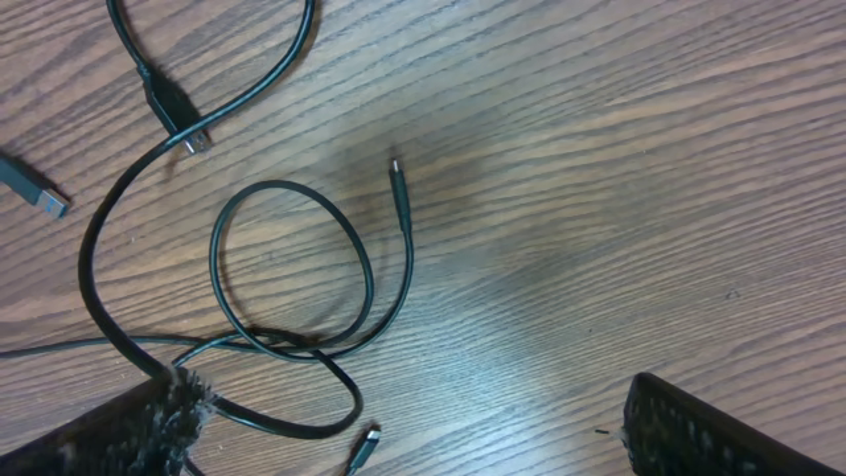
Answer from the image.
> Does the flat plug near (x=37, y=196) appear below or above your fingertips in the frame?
The flat plug near (x=37, y=196) appears above the fingertips in the frame.
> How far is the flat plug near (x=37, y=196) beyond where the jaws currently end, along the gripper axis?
0.15 metres or so.
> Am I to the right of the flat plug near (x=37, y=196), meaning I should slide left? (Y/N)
Y
